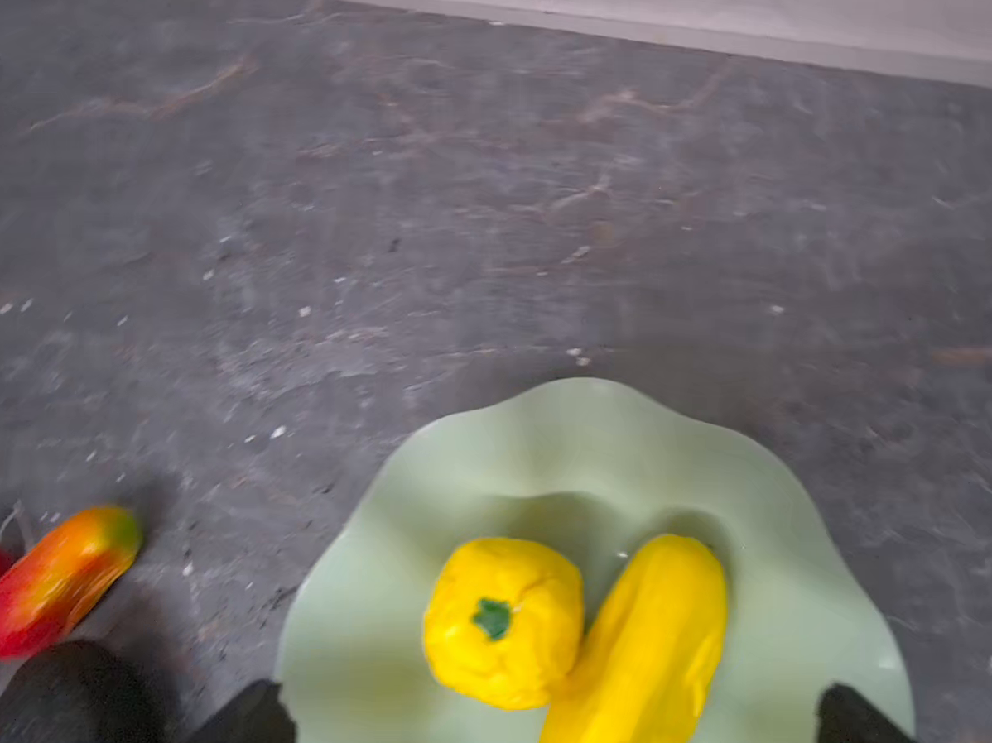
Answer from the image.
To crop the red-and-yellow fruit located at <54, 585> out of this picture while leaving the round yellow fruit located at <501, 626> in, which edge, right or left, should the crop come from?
left
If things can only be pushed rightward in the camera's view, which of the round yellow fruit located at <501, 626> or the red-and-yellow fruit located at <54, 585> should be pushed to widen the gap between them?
the round yellow fruit
